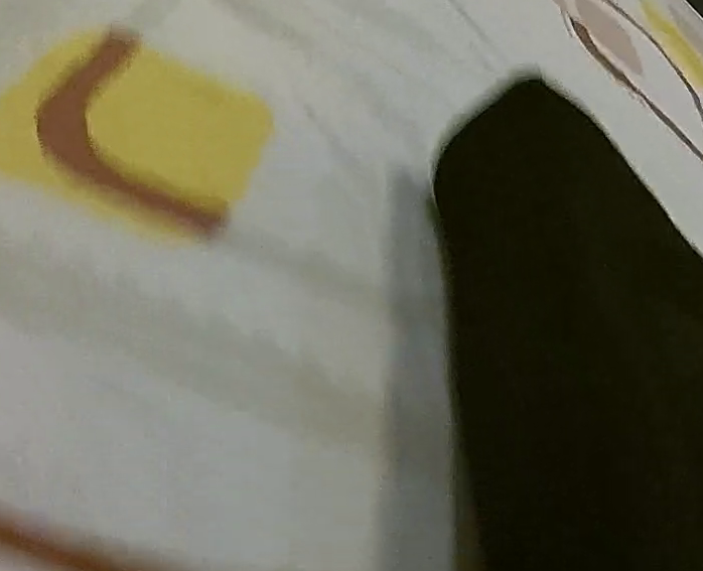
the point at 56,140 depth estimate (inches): 6
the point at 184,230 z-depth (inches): 6
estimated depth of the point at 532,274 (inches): 6
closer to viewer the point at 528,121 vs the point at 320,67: point at 528,121
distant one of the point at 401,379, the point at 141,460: point at 401,379
